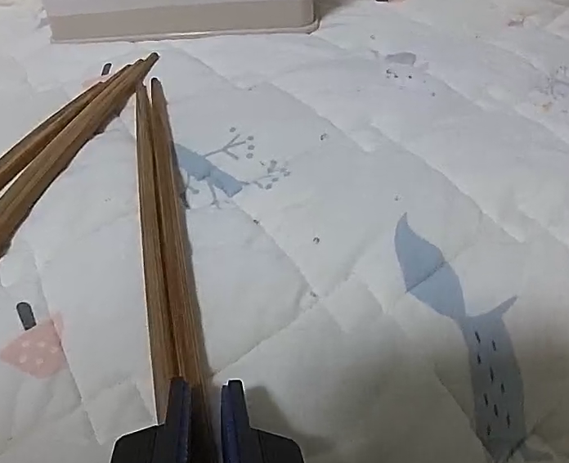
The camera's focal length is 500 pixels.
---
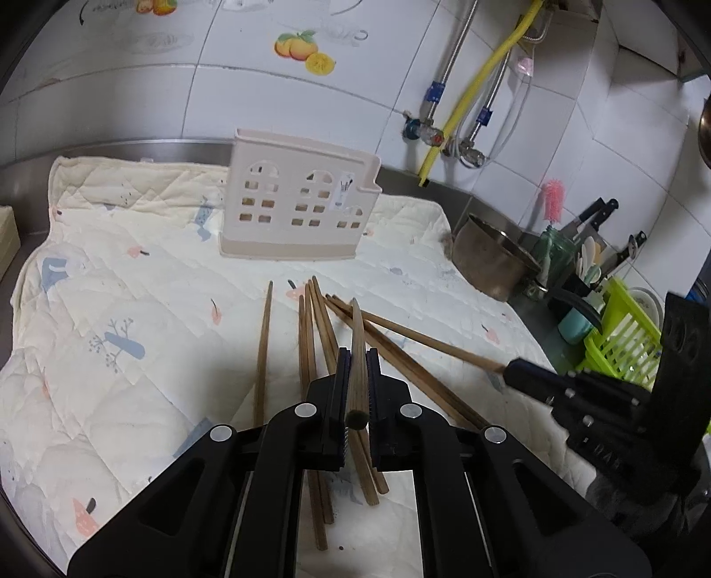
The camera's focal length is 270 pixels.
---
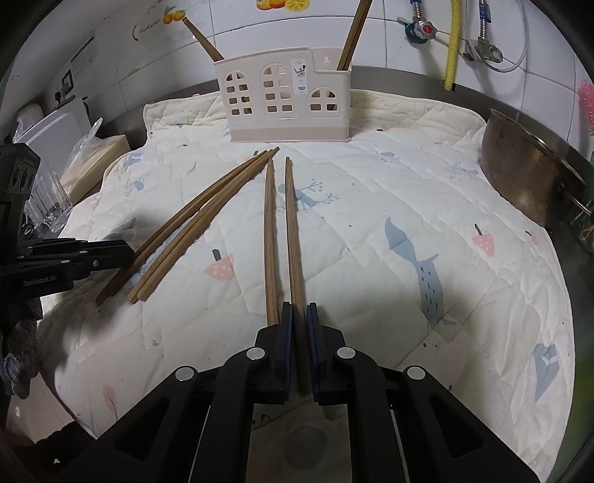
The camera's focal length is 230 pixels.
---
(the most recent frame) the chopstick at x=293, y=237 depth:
167 mm
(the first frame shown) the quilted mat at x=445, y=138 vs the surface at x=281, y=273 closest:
the surface at x=281, y=273
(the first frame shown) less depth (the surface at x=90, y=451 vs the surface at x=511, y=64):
the surface at x=90, y=451
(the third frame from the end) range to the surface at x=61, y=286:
163 mm
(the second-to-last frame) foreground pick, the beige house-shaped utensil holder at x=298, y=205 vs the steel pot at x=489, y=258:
the beige house-shaped utensil holder
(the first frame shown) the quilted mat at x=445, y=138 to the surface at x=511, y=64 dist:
111 mm
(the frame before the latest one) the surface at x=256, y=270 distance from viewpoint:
301 mm
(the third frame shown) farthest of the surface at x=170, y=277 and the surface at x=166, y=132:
the surface at x=166, y=132
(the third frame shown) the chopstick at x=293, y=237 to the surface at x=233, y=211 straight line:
69 mm
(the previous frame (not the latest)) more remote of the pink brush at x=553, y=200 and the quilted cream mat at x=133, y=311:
the pink brush
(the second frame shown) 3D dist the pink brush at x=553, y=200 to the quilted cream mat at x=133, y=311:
738 mm
